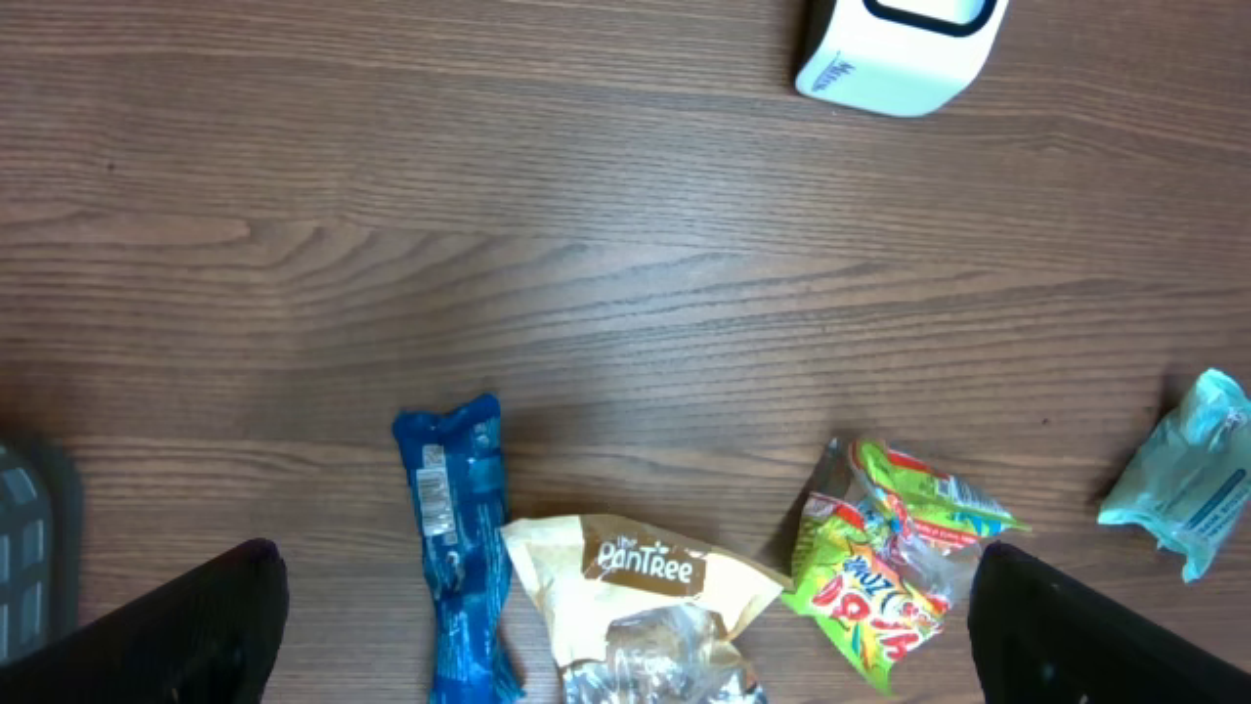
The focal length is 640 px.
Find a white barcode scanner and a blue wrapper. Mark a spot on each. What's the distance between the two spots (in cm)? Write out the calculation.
White barcode scanner: pixel (896, 51), depth ~ 32.8 cm
Blue wrapper: pixel (450, 442), depth ~ 34.8 cm
Difference across the image ~ 31.4 cm
Depth difference = 34.8 - 32.8 = 2.0 cm
Total distance = sqrt(difference across the image**2 + depth difference**2) = sqrt(31.4**2 + 2.0**2) = 31.5 cm
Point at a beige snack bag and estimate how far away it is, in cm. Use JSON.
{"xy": [646, 595], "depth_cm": 34.5}
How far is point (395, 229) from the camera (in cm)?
36.0
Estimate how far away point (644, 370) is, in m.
0.38
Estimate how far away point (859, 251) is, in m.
0.40
